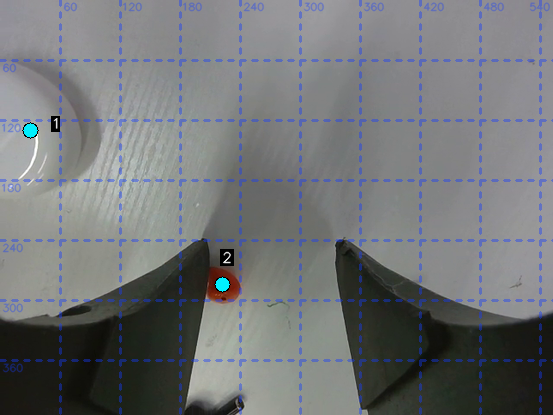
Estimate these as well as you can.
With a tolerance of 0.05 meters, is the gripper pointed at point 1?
no
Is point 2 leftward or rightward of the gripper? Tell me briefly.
Going by the photo, left.
